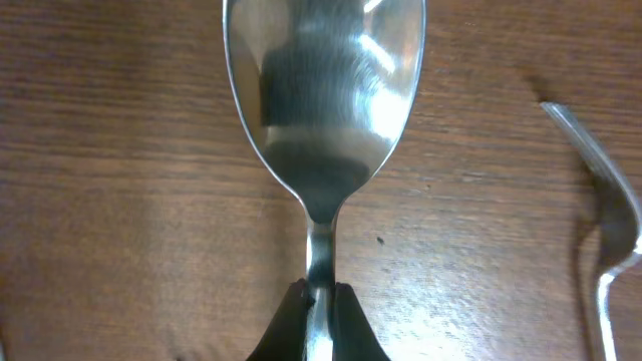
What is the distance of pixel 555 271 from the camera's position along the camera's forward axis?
5.46 inches

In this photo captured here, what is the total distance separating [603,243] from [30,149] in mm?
242

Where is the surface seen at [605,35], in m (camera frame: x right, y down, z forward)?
(0.105, -0.052, 0.118)

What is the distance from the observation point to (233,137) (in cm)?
13.0

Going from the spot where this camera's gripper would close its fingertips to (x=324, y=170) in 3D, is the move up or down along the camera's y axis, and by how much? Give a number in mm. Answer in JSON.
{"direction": "up", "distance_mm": 37}

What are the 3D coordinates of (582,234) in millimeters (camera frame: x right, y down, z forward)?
(111, 23, 135)

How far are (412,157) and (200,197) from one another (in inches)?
3.48

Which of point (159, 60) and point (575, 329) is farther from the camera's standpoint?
point (575, 329)

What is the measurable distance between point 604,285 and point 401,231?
9.2 centimetres

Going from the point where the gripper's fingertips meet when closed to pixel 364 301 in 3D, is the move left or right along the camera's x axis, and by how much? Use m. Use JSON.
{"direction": "right", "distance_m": 0.021}

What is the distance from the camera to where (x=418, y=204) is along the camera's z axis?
134 millimetres

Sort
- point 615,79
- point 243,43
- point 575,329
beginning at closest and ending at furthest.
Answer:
point 243,43, point 615,79, point 575,329

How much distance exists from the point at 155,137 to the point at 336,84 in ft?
0.29

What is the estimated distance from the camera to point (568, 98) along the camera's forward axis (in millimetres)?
123

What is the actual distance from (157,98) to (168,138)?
1.6 cm

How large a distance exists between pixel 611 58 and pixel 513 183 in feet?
0.18

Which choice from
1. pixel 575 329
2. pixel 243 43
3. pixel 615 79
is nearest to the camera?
pixel 243 43

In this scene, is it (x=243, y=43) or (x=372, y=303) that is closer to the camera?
(x=243, y=43)

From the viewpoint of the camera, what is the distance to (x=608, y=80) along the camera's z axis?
0.12m

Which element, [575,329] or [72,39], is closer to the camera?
[72,39]

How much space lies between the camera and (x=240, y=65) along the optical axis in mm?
73

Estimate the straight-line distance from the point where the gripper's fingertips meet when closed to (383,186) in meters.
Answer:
0.06

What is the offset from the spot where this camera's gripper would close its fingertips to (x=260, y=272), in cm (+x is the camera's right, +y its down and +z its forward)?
(-2.5, 0.6, 4.8)

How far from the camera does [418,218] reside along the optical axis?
0.14 metres

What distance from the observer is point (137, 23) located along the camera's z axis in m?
0.12

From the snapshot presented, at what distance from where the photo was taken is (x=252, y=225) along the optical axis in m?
0.14

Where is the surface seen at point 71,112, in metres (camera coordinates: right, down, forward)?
(-0.099, -0.027, 0.129)
